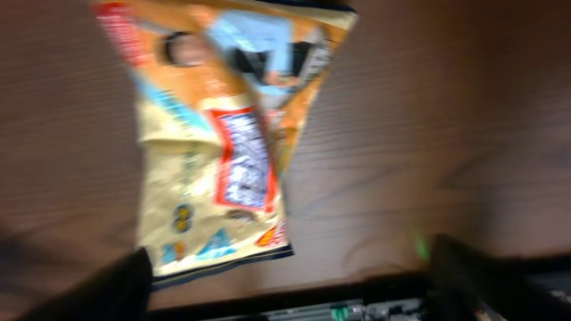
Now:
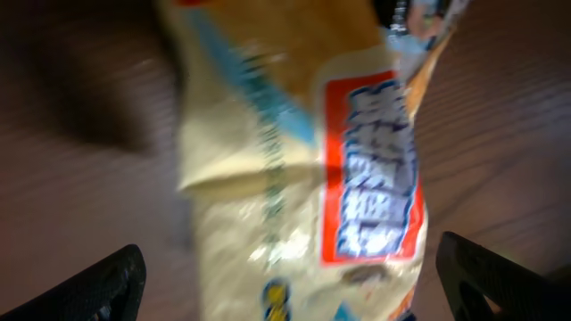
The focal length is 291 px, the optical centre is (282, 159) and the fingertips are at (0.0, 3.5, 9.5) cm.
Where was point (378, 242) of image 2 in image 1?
[250, 198]
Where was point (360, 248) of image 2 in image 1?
[239, 199]
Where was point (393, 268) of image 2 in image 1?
[259, 216]
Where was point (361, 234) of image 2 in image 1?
[240, 191]
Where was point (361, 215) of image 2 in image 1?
[241, 180]
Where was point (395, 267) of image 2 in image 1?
[260, 215]
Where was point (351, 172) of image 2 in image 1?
[234, 155]
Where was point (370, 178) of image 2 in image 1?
[248, 160]
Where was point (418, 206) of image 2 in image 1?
[272, 184]
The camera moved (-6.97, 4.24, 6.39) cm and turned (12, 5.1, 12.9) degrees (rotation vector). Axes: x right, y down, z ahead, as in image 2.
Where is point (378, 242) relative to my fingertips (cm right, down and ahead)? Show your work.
Match in image 1: (250, 198)
Lens distortion: small
Without the rotation = (250, 198) rotated by (-12, -5.1, -12.9) degrees = (238, 273)
Shift in x = 238 − 378 = -140 px
Pixels from centre = 238 − 282 = -44 px
Depth = (focal length × move right − pixels from centre × move ahead) ÷ shift = (291 × (-6.97) − (-44) × 6.39) ÷ (-140) = (-2028.27 − (-281.16)) ÷ (-140) = -1747.11 ÷ (-140) = 12.5 cm
Right of the camera = (x − centre x) × depth ÷ focal length = (378 − 282) × 12.5 ÷ 291 = 4.1 cm
Down from the camera = (y − centre y) × depth ÷ focal length = (242 − 159) × 12.5 ÷ 291 = 3.6 cm
Offset = (right, down, depth) − fingertips = (4.1, 3.6, 12.5) − (0.0, 3.5, 9.5) = (4.1, 0.1, 3.0) cm
Is that point where the fingertips would close? no
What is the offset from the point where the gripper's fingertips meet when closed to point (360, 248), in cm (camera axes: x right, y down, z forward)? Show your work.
Match in image 1: (239, 199)
Lens distortion: small
Without the rotation = (239, 199) rotated by (-12, -5.1, -12.9) degrees = (227, 277)
Shift in x = 227 − 360 = -133 px
Pixels from centre = 227 − 282 = -55 px
Depth = (focal length × move right − pixels from centre × move ahead) ÷ shift = (291 × (-6.97) − (-55) × 6.39) ÷ (-133) = (-2028.27 − (-351.45)) ÷ (-133) = -1676.82 ÷ (-133) = 12.6 cm
Right of the camera = (x − centre x) × depth ÷ focal length = (360 − 282) × 12.6 ÷ 291 = 3.4 cm
Down from the camera = (y − centre y) × depth ÷ focal length = (248 − 159) × 12.6 ÷ 291 = 3.9 cm
Offset = (right, down, depth) − fingertips = (3.4, 3.9, 12.6) − (0.0, 3.5, 9.5) = (3.4, 0.4, 3.1) cm
Is that point where the fingertips would close? no
